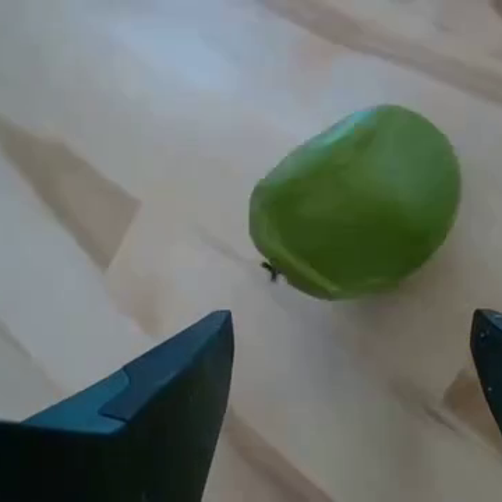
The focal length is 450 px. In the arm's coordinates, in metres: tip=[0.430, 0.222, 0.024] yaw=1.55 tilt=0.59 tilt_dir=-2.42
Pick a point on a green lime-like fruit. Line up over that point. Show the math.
Green lime-like fruit: pixel (354, 202)
Spot straight below the gripper: (388, 320)
Error right in the picture ≈ 0.004 m
Error up in the picture ≈ 0.028 m
Picture right, in the arm's axes = (cos(yaw), sin(yaw)) = (cos(1.55), sin(1.55)) = (0.021, 1.000)
Picture up, in the arm's axes = (-sin(yaw), cos(yaw)) = (-1.000, 0.021)
Move = error right · picture right + error up · picture up = 0.004 · (0.021, 1.000) + 0.028 · (-1.000, 0.021) = (-0.028, 0.005) m
Goal = tip + move = (0.430, 0.222) + (-0.028, 0.005) = (0.402, 0.227) m
Distance to move = √((-0.028)² + 0.005²) = 0.028 m
Lined up already (within 0.02 m)? 0.028 ≥ 0.02, so no
